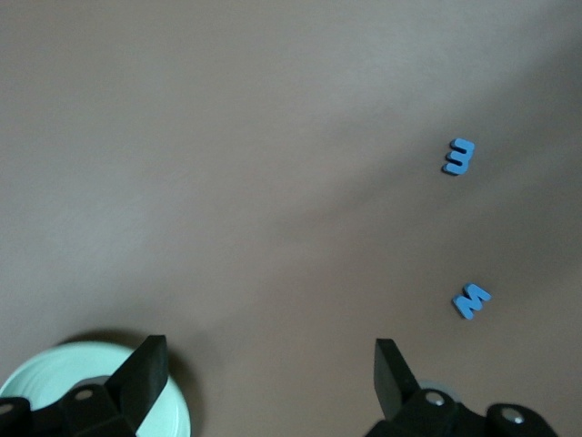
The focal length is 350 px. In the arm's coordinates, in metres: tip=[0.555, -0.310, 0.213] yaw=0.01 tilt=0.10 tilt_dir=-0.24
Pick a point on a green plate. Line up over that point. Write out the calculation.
Green plate: pixel (55, 369)
Where the gripper would land: (265, 257)
Offset right in the picture ≈ -0.225 m
Offset up in the picture ≈ -0.110 m
Picture right, in the arm's axes = (cos(yaw), sin(yaw)) = (cos(0.01), sin(0.01)) = (1.000, 0.010)
Picture up, in the arm's axes = (-sin(yaw), cos(yaw)) = (-0.010, 1.000)
Move = offset right × picture right + offset up × picture up = -0.225 × (1.000, 0.010) + (-0.110) × (-0.010, 1.000) = (-0.224, -0.112) m
Target = tip + move = (0.555, -0.310) + (-0.224, -0.112) = (0.331, -0.422) m
Length of the move = √((-0.224)² + (-0.112)²) = 0.250 m
Already lined up (within 0.02 m)? 0.250 ≥ 0.02, so no
